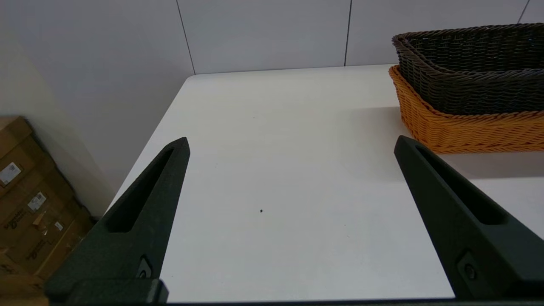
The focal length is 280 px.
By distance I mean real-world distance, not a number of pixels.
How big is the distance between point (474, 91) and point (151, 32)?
2.113 feet

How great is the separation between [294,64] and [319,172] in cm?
38.0

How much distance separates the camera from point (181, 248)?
0.328 m

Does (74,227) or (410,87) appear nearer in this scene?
(410,87)

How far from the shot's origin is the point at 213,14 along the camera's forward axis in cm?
61.1

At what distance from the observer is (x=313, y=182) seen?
1.322ft

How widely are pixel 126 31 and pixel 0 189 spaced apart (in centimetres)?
55.8

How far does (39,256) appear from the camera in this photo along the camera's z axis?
0.851 m

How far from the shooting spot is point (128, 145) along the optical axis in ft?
2.725

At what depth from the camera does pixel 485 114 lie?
36.6 centimetres

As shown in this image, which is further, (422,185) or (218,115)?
(218,115)

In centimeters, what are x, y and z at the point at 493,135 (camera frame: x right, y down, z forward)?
(30.9, -3.0, 38.5)

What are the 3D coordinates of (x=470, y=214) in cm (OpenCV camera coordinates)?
(5.5, 1.6, 7.8)

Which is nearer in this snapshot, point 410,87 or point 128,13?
point 410,87

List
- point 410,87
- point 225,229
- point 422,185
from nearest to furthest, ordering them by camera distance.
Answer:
1. point 422,185
2. point 225,229
3. point 410,87

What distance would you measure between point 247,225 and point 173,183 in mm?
263

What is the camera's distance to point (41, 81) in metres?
0.705

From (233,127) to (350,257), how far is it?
313mm

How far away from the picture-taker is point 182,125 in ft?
1.735

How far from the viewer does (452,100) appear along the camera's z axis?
0.370 metres

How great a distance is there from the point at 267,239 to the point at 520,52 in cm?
53.3

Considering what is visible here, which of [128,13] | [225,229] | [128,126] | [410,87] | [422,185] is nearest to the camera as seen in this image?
[422,185]

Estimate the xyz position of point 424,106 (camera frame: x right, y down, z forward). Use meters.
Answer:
(0.211, -0.072, 0.388)
